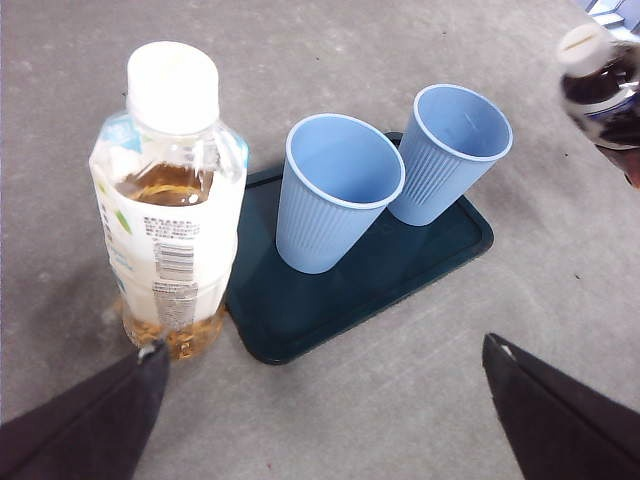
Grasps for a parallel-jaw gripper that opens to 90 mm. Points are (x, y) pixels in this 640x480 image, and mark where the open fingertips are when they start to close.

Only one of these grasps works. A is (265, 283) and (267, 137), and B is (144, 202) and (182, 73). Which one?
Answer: B

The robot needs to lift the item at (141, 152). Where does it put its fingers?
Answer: [[61, 103], [267, 172]]

